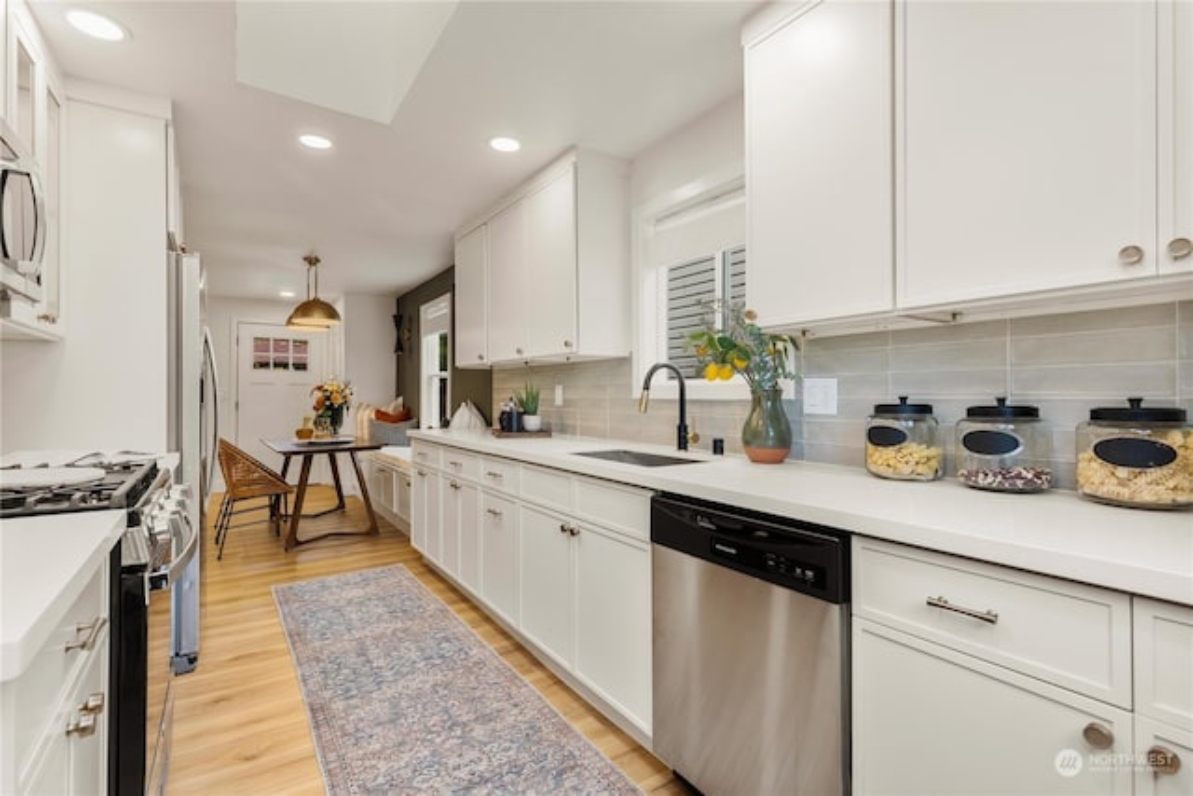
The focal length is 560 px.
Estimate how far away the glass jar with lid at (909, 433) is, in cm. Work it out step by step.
Endpoints: (904, 396), (904, 480)
Actual span ≈ 23.2 cm
Span in the image = 480 - 396 = 84 px
Distance from the camera = focal length × actual span / span in the image = 560 × 23.2 / 84 = 154.7 cm
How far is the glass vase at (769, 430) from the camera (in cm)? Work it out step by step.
Endpoints: (766, 389), (766, 464)
Actual span ≈ 25.5 cm
Span in the image = 464 - 389 = 75 px
Distance from the camera = focal length × actual span / span in the image = 560 × 25.5 / 75 = 190.4 cm
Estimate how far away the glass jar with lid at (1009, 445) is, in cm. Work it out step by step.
Endpoints: (954, 449), (1051, 449)
Actual span ≈ 23.5 cm
Span in the image = 1051 - 954 = 97 px
Distance from the camera = focal length × actual span / span in the image = 560 × 23.5 / 97 = 135.7 cm
